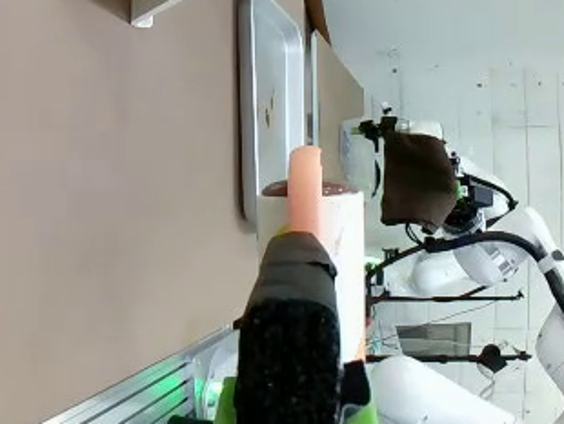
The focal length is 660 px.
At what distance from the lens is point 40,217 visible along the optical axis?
46.2 centimetres

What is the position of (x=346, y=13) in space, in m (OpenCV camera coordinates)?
(0.419, -1.255, 4.058)

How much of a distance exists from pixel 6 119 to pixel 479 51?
374.6 centimetres

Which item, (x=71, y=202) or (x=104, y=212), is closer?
(x=71, y=202)

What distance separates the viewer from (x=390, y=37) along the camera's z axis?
13.029 feet

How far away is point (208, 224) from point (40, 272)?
1.109 feet

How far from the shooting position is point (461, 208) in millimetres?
1099

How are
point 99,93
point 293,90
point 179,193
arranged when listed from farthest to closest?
point 293,90 > point 179,193 > point 99,93

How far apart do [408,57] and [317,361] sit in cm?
401.7

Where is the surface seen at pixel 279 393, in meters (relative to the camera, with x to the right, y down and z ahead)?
(0.000, 0.032, 0.115)

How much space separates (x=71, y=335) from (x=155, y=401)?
1.586ft

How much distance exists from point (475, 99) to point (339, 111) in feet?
4.948

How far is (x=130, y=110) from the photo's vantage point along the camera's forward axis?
597 mm

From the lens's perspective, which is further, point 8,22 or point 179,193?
point 179,193

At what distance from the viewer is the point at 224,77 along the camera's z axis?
33.29 inches

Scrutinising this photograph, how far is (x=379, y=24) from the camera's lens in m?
3.990

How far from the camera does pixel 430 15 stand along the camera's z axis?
3.876m

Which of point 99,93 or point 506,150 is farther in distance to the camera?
point 506,150

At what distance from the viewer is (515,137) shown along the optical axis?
3.726m

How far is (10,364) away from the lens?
0.419m

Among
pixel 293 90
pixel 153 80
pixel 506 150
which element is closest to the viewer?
pixel 153 80

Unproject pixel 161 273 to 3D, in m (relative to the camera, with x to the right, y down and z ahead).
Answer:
(-0.122, 0.063, 0.658)

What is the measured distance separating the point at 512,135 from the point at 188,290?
3392 millimetres
